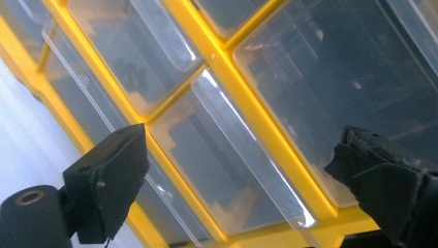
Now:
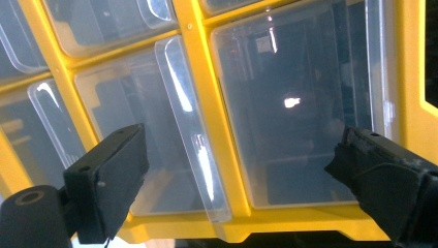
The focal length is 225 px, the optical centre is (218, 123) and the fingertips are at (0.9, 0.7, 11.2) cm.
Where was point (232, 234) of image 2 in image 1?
[324, 239]
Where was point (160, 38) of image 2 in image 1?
[195, 75]
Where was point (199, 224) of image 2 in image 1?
[288, 234]
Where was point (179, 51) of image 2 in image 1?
[210, 80]
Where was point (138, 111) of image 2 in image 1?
[210, 140]
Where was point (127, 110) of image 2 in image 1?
[201, 142]
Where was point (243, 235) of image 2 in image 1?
[336, 239]
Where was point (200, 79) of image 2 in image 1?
[237, 97]
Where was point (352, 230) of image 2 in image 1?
out of view
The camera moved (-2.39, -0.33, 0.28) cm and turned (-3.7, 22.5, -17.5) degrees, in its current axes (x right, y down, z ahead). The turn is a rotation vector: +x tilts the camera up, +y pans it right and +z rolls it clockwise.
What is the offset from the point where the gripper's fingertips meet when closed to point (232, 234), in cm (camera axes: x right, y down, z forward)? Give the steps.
In image 1: (324, 239)
Lens distortion: small
With the camera's turn undone = (324, 239) rotated by (3.7, -22.5, 17.5) degrees = (196, 225)
Disparity in x = 196 - 232 = -36 px
Pixels from centre = 196 - 218 = -22 px
Depth = (focal length * move right - pixels from centre * move ahead) / disparity = (225 * (-2.39) - (-22) * 0.28) / (-36) = (-537.75 - (-6.16)) / (-36) = -531.59 / (-36) = 14.8 cm
Right of the camera = (x - centre x) * depth / focal length = (232 - 218) * 14.8 / 225 = 0.9 cm
Down from the camera = (y - centre y) * depth / focal length = (234 - 123) * 14.8 / 225 = 7.3 cm
Offset = (right, down, depth) - fingertips = (0.9, 7.3, 14.8) - (0.9, 0.7, 11.2) = (0.0, 6.6, 3.6) cm
Is that point where the fingertips would close? no
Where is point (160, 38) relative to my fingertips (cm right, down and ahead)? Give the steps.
In image 1: (195, 75)
Lens distortion: small
With the camera's turn undone = (195, 75) rotated by (3.7, -22.5, 17.5) degrees = (118, 33)
Disparity in x = 118 - 160 = -42 px
Pixels from centre = 118 - 218 = -100 px
Depth = (focal length * move right - pixels from centre * move ahead) / disparity = (225 * (-2.39) - (-100) * 0.28) / (-42) = (-537.75 - (-28)) / (-42) = -509.75 / (-42) = 12.1 cm
Right of the camera = (x - centre x) * depth / focal length = (160 - 218) * 12.1 / 225 = -3.1 cm
Down from the camera = (y - centre y) * depth / focal length = (38 - 123) * 12.1 / 225 = -4.6 cm
Offset = (right, down, depth) - fingertips = (-3.1, -4.6, 12.1) - (0.9, 0.7, 11.2) = (-4.0, -5.3, 0.9) cm
Is that point where the fingertips would close? no
